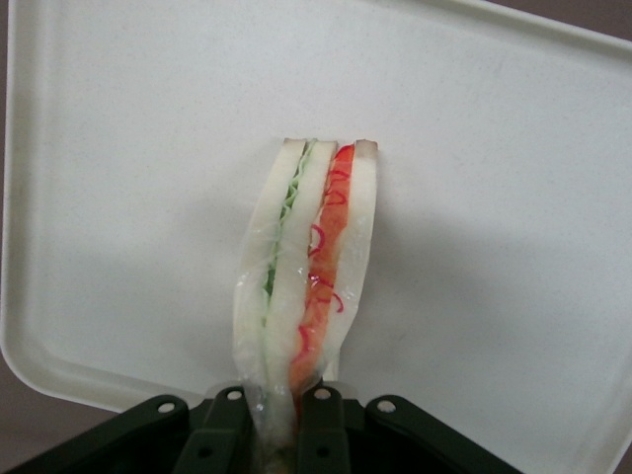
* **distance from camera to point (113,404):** 24.4 centimetres
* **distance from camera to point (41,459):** 9.1 centimetres
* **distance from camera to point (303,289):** 14.2 centimetres
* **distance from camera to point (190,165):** 20.5 centimetres
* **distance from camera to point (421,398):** 23.6 centimetres
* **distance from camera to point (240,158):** 20.3 centimetres
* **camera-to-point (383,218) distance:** 20.7 centimetres
